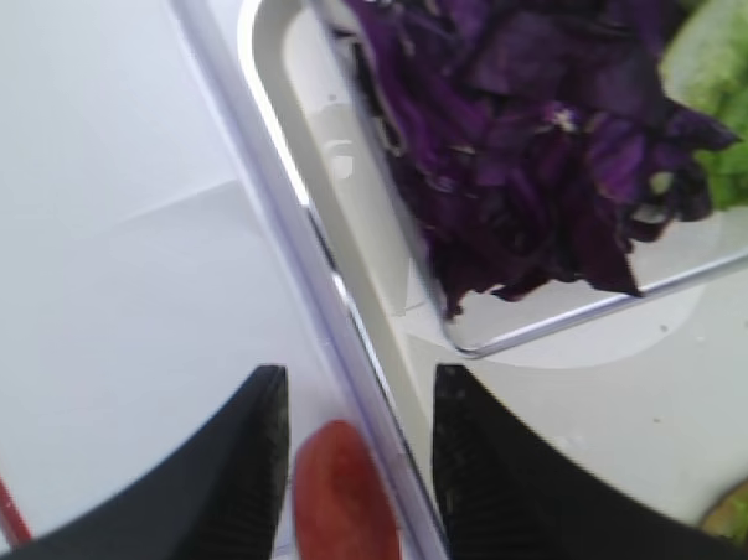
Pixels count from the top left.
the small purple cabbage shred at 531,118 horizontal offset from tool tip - 6 centimeters to the right
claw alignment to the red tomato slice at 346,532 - 0 centimeters to the left, then 9 centimeters down
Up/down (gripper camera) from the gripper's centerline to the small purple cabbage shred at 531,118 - Up
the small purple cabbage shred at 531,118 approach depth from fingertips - 11 centimeters
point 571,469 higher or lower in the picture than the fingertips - Lower
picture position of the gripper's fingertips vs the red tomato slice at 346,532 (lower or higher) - Higher
